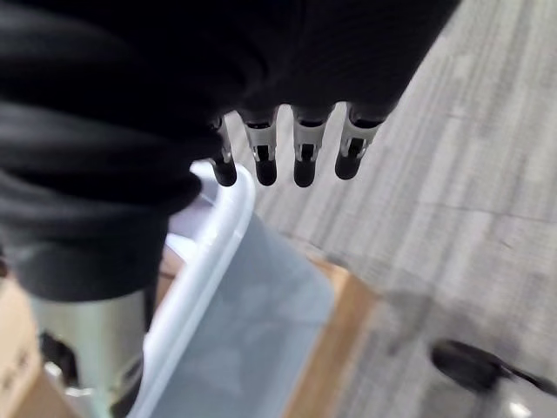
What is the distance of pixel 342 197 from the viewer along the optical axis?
691mm

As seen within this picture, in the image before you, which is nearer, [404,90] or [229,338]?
[404,90]

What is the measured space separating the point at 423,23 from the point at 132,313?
0.104m

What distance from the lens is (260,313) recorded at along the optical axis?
0.278 meters

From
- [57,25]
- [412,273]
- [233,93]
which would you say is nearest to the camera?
[57,25]

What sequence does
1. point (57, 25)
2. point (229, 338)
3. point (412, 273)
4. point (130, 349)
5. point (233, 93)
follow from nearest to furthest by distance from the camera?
point (57, 25) → point (233, 93) → point (130, 349) → point (229, 338) → point (412, 273)

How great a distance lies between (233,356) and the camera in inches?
10.50

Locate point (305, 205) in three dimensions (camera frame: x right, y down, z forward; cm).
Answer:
(10.9, -4.7, 74.8)

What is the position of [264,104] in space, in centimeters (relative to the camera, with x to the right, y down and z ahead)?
(0.0, -4.1, 9.6)

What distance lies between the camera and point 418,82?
70.8cm

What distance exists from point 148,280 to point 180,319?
0.468ft

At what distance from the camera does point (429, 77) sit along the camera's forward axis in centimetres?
69.8

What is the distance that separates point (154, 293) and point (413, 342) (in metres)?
0.525

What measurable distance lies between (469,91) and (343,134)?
68.8 centimetres

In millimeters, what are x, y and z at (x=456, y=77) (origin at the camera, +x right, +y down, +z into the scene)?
(456, -344, 655)

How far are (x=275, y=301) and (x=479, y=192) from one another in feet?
1.582

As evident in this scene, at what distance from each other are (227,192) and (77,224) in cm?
16.2

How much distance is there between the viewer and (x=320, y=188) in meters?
0.742

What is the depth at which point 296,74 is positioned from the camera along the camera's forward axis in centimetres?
7.4

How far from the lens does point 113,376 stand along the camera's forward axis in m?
0.086

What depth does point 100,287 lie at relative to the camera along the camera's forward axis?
68 mm

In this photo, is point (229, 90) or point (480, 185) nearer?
point (229, 90)

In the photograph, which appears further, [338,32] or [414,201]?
[414,201]
